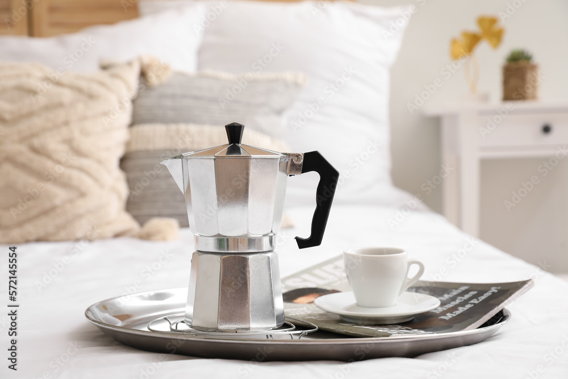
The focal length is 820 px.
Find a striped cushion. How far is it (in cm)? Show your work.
Position in the image: (221, 100)
Edges: (134, 104), (296, 95)
Apparent size = √((296 - 134)² + (104 - 95)²) = 162 px
True size ≈ 32.0 cm
Distance = focal length · true size / apparent size = 820 · 32.0 / 162 = 162.0 cm
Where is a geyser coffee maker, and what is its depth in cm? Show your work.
Position in the image: (242, 228)
Edges: (226, 329), (242, 126)
Apparent size = √((242 - 226)² + (329 - 126)²) = 204 px
True size ≈ 20.6 cm
Distance = focal length · true size / apparent size = 820 · 20.6 / 204 = 82.8 cm
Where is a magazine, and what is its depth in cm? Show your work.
Position in the image: (435, 320)
Edges: (283, 296), (527, 290)
Apparent size = √((527 - 283)² + (296 - 290)²) = 244 px
True size ≈ 25.8 cm
Distance = focal length · true size / apparent size = 820 · 25.8 / 244 = 86.7 cm
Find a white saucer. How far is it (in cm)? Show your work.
Position in the image: (377, 315)
Edges: (316, 305), (437, 307)
Apparent size = √((437 - 316)² + (307 - 305)²) = 121 px
True size ≈ 12.5 cm
Distance = focal length · true size / apparent size = 820 · 12.5 / 121 = 84.7 cm
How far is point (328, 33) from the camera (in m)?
1.989
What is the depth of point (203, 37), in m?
2.056
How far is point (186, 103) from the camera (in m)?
1.586
